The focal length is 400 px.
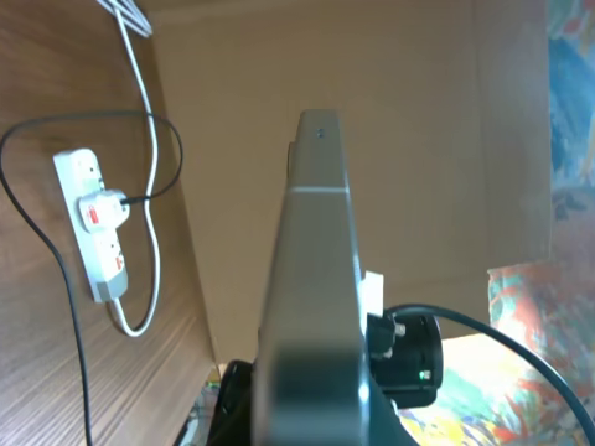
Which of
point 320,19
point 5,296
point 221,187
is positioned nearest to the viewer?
point 5,296

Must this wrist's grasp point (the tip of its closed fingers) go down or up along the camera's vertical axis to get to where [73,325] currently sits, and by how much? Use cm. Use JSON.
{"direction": "down", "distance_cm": 9.2}

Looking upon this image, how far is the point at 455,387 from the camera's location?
96.78 inches

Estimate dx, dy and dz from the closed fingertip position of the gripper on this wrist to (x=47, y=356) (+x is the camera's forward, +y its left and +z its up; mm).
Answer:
(367, 283, -115)

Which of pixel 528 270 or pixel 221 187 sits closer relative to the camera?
pixel 221 187

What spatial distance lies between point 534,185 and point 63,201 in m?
0.851

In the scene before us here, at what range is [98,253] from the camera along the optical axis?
539 mm

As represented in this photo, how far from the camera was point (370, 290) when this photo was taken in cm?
19.8

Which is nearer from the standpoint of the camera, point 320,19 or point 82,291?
point 82,291

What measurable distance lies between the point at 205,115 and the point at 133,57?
16.8 centimetres

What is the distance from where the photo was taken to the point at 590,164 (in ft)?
6.842

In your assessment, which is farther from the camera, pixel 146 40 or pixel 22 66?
pixel 146 40

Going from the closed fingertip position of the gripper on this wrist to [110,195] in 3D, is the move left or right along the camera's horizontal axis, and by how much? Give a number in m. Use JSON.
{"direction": "left", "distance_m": 0.241}

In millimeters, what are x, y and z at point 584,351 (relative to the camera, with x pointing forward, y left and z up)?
(2295, -1726, -772)

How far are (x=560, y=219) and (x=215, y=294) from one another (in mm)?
2079

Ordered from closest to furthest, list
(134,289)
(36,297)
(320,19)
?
(36,297), (134,289), (320,19)

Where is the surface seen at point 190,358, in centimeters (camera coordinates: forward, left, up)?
(82.9, 21.7, -27.6)

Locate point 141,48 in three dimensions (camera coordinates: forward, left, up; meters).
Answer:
(0.766, 0.290, 0.326)

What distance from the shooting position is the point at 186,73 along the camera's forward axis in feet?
2.702

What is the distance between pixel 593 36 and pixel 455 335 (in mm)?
1977

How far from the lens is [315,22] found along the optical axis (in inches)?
30.73

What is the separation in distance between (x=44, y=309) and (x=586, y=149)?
8.210 ft

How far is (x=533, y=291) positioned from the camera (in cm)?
226.0

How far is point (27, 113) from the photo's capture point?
1.554 feet

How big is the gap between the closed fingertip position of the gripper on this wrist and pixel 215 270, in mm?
853

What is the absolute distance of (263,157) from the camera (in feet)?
2.778

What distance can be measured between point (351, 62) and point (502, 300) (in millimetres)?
2018
